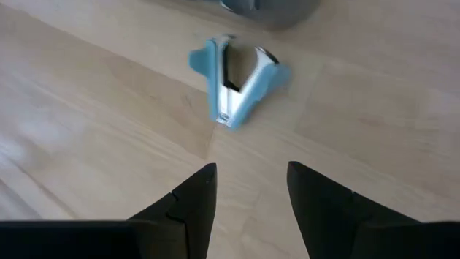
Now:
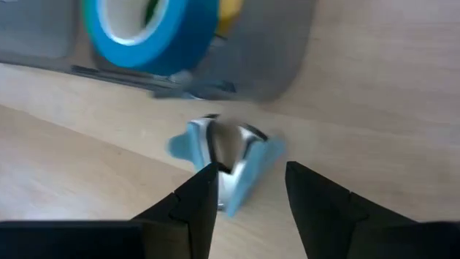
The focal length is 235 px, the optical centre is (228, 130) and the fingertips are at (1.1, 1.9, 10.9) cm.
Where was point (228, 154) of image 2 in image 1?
[239, 73]
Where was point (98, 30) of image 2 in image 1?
out of view
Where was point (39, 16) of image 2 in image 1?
out of view
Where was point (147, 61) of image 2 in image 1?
out of view
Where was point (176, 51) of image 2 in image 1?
out of view
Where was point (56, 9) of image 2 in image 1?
out of view
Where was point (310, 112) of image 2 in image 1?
[319, 44]
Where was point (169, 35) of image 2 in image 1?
out of view
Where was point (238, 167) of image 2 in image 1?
[247, 86]
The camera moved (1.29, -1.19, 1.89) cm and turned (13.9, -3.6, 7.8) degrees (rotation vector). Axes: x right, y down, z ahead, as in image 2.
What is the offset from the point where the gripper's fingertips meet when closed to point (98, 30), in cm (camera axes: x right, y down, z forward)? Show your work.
Same point in image 1: out of view, so can't triangulate
Estimated depth ≈ 12.0 cm
Right of the camera = (x − centre x) × depth ÷ focal length = (98 − 228) × 12.0 ÷ 235 = -6.6 cm
Down from the camera = (y − centre y) × depth ÷ focal length = (30 − 130) × 12.0 ÷ 235 = -5.1 cm
From the fingertips = (right, down, depth) − fingertips = (-6.6, -5.1, 12.0) − (1.1, 1.9, 10.9) = (-7.7, -7.0, 1.1) cm
If I closed now, would that point be between the fingertips? no
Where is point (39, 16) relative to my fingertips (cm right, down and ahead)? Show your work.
Same point in image 1: out of view, so can't triangulate
Estimated depth ≈ 17.2 cm
Right of the camera ≈ -14.0 cm
Down from the camera ≈ -8.4 cm
From the fingertips = (right, down, depth) − fingertips = (-14.0, -8.4, 17.2) − (1.1, 1.9, 10.9) = (-15.1, -10.3, 6.3) cm
If I closed now, would that point be between the fingertips? no
